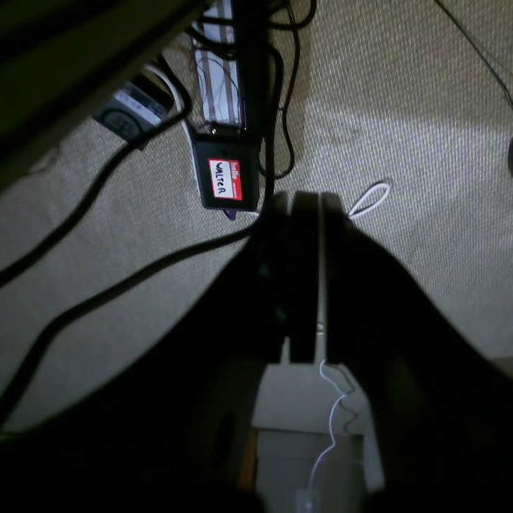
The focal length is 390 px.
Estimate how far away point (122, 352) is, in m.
1.09
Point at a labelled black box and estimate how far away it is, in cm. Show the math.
Pixel: (226, 178)
Edge pixels: (224, 208), (225, 133)
Apparent span = sqrt((225 - 224)**2 + (208 - 133)**2) = 75 px
True span ~ 12.7 cm
Distance from the camera = focal length * true span / apparent span = 390 * 12.7 / 75 = 66.0 cm
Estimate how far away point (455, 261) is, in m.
0.84
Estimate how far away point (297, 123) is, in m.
0.63
